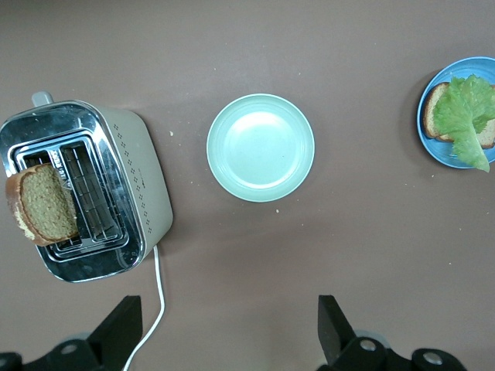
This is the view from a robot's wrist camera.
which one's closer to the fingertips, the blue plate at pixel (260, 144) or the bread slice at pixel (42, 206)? The bread slice
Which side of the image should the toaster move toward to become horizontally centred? Right
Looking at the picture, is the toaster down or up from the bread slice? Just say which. Up
